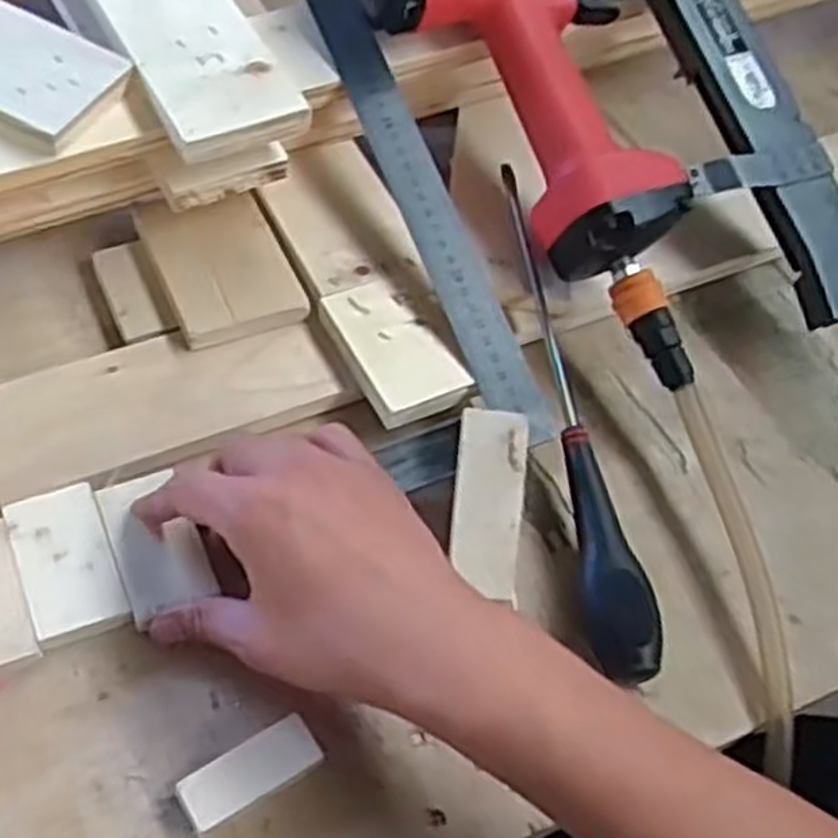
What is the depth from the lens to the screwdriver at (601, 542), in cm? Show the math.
Opposite edges: (499, 167), (644, 684)
Physical span across the line of sight ≈ 28.3 cm
Span in pixels = √((644 - 499)² + (684 - 167)²) = 537 px
Focal length ≈ 990 px
Distance from the camera = focal length × physical span / span in pixels = 990 × 28.3 / 537 = 52.2 cm
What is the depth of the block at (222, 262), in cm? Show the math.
Opposite edges: (159, 203), (227, 342)
Physical span across the line of sight ≈ 8.6 cm
Span in pixels = √((227 - 159)² + (342 - 203)²) = 155 px
Distance from the camera = focal length × physical span / span in pixels = 990 × 8.6 / 155 = 54.9 cm
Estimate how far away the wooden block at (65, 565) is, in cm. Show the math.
Opposite edges: (43, 494), (86, 633)
Physical span across the line of sight ≈ 6.8 cm
Span in pixels = √((86 - 43)² + (633 - 494)²) = 145 px
Distance from the camera = focal length × physical span / span in pixels = 990 × 6.8 / 145 = 46.4 cm
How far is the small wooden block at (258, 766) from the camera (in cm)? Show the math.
Opposite edges: (184, 813), (313, 736)
Physical span across the line of sight ≈ 6.3 cm
Span in pixels = √((313 - 184)² + (813 - 736)²) = 150 px
Distance from the camera = focal length × physical span / span in pixels = 990 × 6.3 / 150 = 41.6 cm
